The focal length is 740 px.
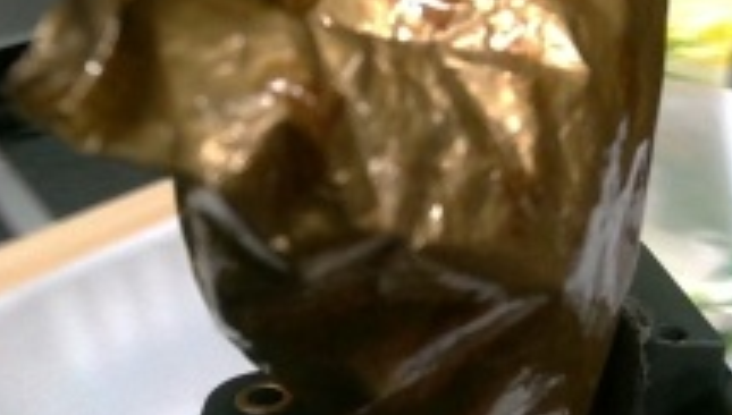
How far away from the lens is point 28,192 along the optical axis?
4.966ft

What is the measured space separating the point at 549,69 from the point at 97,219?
0.410m

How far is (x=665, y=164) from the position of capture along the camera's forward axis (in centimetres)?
21.9

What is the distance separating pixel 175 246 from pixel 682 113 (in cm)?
16.3

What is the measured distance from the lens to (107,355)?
0.248 m

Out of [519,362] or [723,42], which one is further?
[723,42]

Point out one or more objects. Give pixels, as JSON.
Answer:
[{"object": "gold bag", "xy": [410, 185]}]

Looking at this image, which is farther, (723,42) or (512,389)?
(723,42)

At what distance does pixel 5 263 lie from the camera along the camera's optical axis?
39.7 cm

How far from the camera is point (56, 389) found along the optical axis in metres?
0.238

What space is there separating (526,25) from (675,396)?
0.045m

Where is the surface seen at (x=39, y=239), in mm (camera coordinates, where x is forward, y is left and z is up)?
(412, 176, -18)

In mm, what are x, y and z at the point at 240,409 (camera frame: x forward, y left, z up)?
(75, 13, -20)

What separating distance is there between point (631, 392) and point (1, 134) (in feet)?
6.021

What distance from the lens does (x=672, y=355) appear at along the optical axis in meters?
0.072

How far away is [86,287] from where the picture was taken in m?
0.234

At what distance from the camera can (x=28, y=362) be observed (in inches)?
8.90
